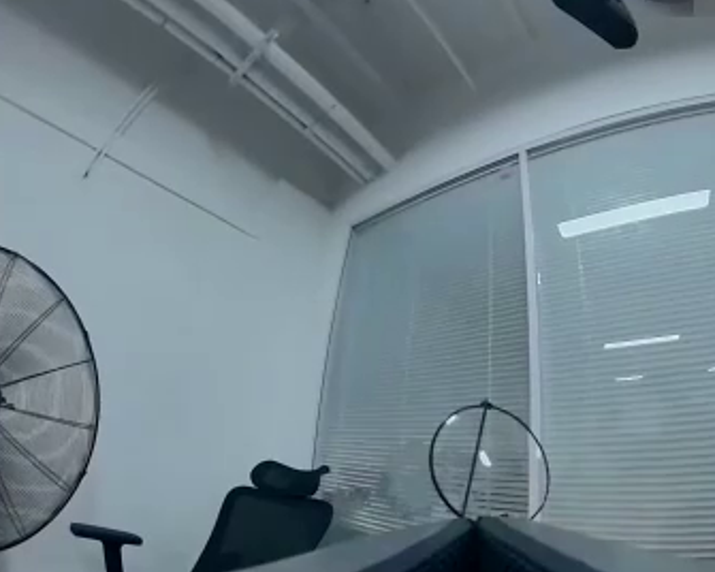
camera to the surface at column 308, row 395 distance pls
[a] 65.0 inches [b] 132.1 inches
[a]
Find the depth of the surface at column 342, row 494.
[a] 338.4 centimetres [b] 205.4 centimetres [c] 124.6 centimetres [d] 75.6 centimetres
[c]
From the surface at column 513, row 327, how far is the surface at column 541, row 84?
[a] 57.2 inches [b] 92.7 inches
[a]
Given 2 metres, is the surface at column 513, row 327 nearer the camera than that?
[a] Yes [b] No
[a]
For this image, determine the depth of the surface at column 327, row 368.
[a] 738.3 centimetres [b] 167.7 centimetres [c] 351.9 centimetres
[b]
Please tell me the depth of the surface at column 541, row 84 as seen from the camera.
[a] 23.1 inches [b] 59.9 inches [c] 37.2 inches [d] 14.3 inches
[b]
